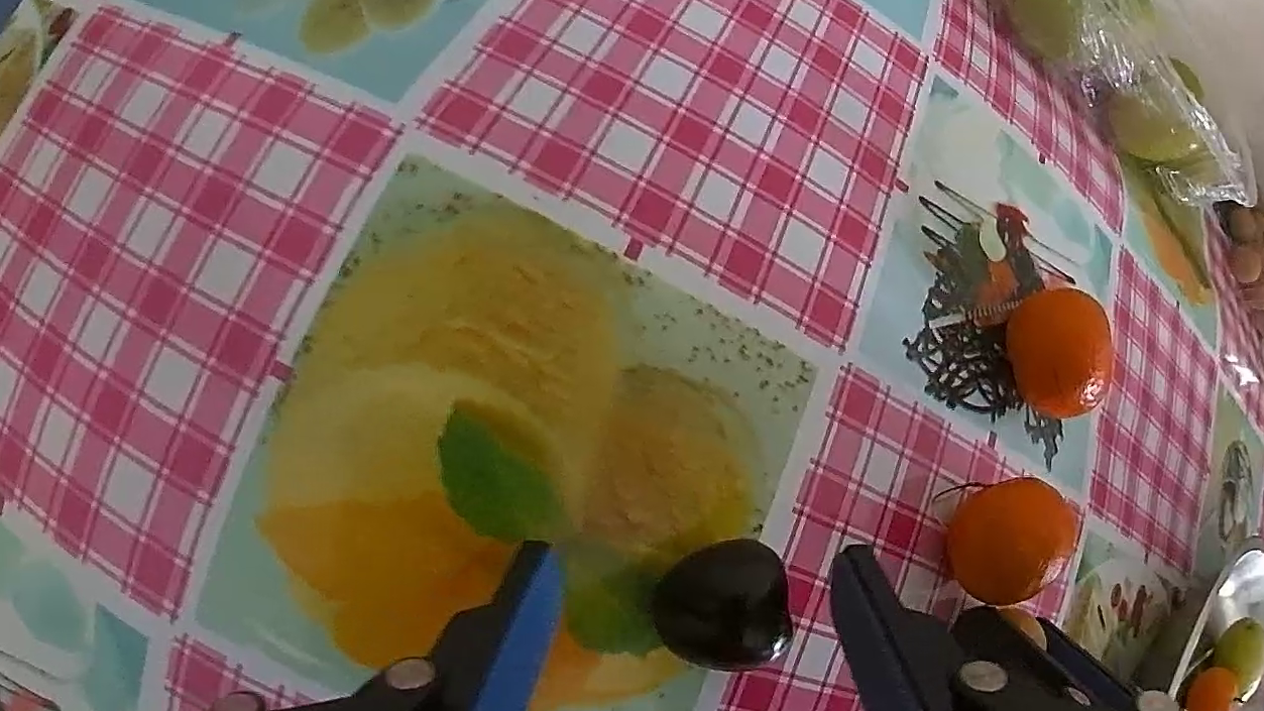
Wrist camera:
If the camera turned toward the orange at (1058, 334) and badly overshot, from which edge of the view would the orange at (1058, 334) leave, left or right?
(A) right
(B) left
(B)
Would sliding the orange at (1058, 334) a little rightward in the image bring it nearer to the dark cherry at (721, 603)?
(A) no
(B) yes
(A)
